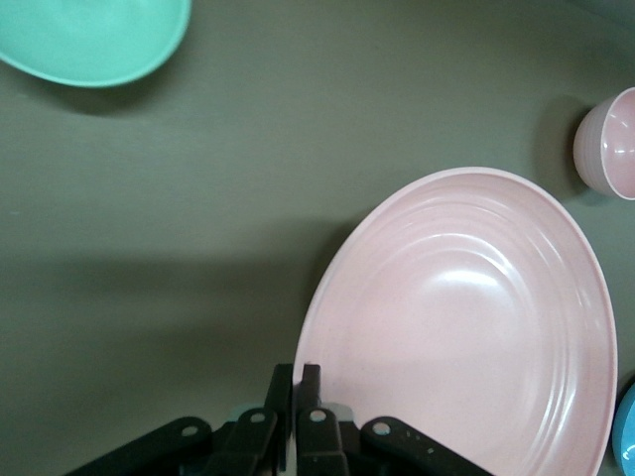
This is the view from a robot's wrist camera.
does the spot at pixel 126,295 sit closer to the lens than the spot at pixel 362,397 does no
does the spot at pixel 49,58 sit closer to the lens than the spot at pixel 373,426 does no
Depth estimate for the spot at pixel 273,34, please. Report lengths in mm. 330 mm
Is the spot at pixel 188,332 nearer than 200 mm to the camera or not? no
The spot at pixel 273,34 to the spot at pixel 126,295, how far (mm)? 252 mm
Give the depth of the spot at pixel 120,228 relative to the camera. Report lengths in mm. 301 mm
Determine the distance from the spot at pixel 373,426 to the spot at pixel 49,58. Report lengths in mm. 299 mm
